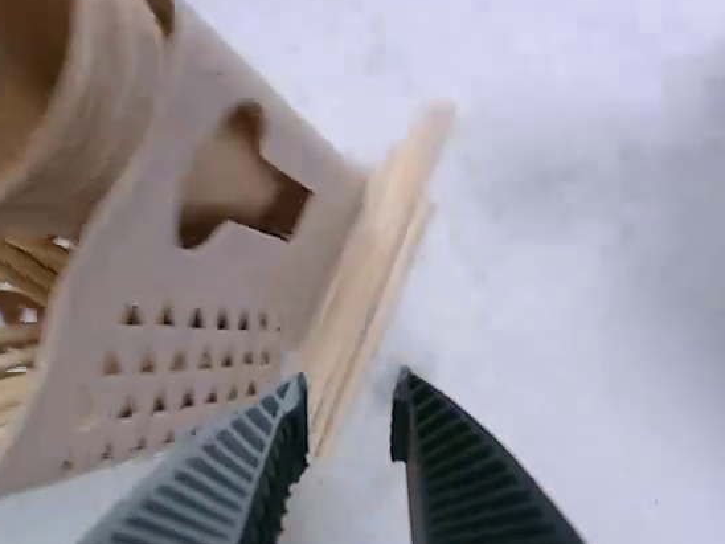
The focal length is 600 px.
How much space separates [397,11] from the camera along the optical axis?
1.059 ft

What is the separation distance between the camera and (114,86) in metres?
0.13

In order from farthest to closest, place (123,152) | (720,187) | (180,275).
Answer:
(720,187) > (180,275) > (123,152)

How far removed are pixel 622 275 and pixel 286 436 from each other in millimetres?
193

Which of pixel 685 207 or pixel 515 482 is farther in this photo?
pixel 685 207

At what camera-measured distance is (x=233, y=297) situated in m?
0.22

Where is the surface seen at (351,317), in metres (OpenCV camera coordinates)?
(-0.006, 0.022, 0.297)

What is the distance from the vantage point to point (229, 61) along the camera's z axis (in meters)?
0.16

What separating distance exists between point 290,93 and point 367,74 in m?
0.04

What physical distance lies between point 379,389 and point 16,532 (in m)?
0.25

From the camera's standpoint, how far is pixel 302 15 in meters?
0.34

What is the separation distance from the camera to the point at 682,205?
0.26 meters

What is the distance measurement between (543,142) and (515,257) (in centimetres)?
5.5

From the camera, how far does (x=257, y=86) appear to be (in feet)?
0.59

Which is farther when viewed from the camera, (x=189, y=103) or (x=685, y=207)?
(x=685, y=207)

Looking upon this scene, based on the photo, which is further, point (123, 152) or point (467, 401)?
point (467, 401)

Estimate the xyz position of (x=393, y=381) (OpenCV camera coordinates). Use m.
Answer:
(0.015, 0.052, 0.284)

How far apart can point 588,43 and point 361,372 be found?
186 millimetres

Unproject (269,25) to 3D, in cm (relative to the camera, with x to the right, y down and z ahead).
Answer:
(-5.4, -14.3, 35.0)

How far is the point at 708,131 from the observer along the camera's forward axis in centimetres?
25.7

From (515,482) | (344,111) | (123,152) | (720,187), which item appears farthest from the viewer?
(344,111)

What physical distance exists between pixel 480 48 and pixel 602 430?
7.39 inches

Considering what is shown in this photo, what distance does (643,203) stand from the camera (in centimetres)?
26.1
